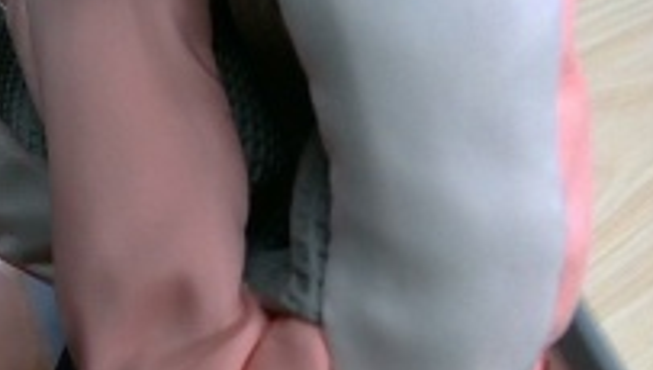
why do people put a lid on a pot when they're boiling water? it keeps the heat in so the water boils faster.
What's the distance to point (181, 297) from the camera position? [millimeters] 62
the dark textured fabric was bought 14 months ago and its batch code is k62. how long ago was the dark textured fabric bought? it was bought 14 months ago.
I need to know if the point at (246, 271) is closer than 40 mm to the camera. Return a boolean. False
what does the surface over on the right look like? it looks like light wood with a visible grain.
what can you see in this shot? there's smooth pink material, a wide pale grey piece, some dark grey-green textured fabric and a bit of light wood-look surface.
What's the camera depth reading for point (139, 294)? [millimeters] 62
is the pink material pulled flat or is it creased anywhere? it's creased and bunched up near the bottom of the view.
